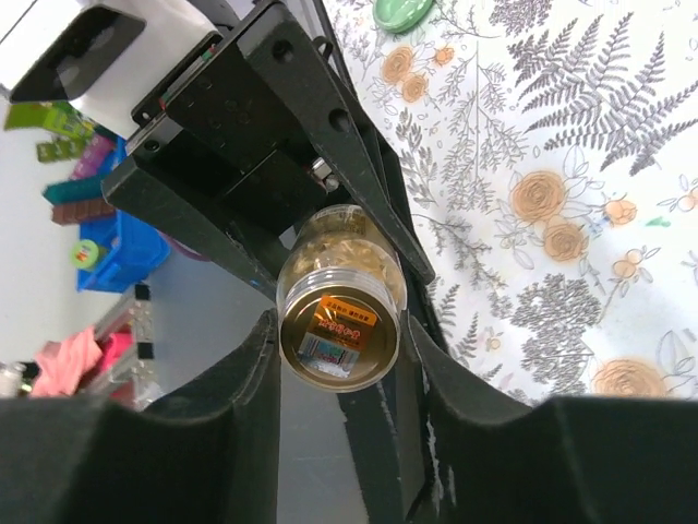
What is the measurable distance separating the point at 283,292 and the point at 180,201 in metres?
0.06

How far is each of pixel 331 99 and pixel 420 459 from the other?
0.431ft

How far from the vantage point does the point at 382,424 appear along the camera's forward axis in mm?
382

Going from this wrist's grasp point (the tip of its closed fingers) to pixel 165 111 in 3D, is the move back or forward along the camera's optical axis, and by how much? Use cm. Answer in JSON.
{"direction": "forward", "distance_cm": 2.2}

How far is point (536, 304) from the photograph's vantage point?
311 mm

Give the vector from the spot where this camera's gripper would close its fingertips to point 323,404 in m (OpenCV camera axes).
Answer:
(-0.025, 0.120, 0.285)

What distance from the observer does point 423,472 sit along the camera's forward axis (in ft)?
0.27

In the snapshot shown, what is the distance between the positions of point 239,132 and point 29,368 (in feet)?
2.92

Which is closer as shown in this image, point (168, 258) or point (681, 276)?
point (681, 276)

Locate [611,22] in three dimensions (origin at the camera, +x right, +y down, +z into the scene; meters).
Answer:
(0.189, -0.176, 0.306)

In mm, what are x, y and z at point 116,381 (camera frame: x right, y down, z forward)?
(-419, 206, 763)

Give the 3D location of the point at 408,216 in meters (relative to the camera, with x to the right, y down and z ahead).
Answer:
(0.029, -0.024, 0.210)

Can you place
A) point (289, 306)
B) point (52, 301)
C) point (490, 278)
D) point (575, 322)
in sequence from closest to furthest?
point (289, 306) → point (575, 322) → point (490, 278) → point (52, 301)

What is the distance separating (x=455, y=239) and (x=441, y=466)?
1.018 ft

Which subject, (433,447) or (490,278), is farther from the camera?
(490,278)

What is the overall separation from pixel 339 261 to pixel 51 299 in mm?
2046

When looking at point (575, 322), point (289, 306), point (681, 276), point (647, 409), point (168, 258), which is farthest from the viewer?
point (168, 258)

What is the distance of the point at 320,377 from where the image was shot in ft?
0.46

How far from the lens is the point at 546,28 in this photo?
33.7cm

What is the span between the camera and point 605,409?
34 millimetres

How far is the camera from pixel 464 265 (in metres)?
0.35

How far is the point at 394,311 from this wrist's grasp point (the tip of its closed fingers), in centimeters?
2.1

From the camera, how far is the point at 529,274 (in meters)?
0.32

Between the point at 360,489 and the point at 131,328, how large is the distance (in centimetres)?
53.4

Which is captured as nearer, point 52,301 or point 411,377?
point 411,377

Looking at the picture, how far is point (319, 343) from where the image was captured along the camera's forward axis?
13.6 centimetres

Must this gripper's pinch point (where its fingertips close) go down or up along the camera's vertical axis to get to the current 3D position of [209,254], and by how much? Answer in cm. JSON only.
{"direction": "up", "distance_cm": 2.4}
